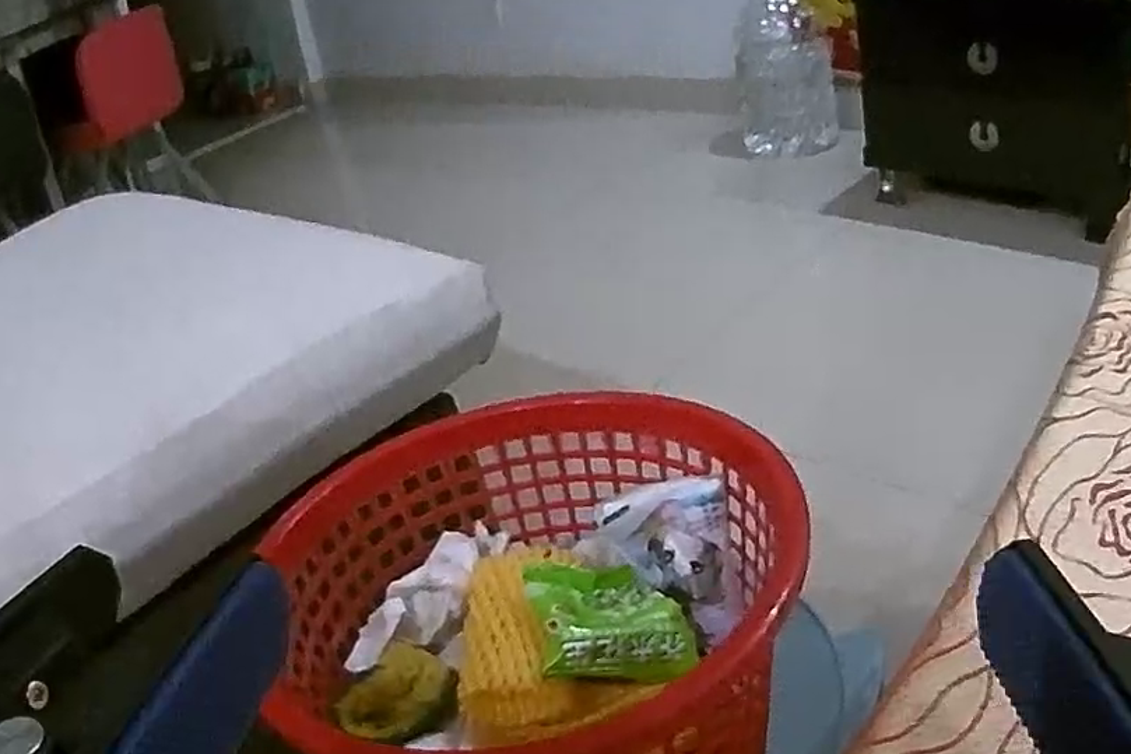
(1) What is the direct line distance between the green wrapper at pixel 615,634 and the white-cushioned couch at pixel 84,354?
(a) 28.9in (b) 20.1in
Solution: b
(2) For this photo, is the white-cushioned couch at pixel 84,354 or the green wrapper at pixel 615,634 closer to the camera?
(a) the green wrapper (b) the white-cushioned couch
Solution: a
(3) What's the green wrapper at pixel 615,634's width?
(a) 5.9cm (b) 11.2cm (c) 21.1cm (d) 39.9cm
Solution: a
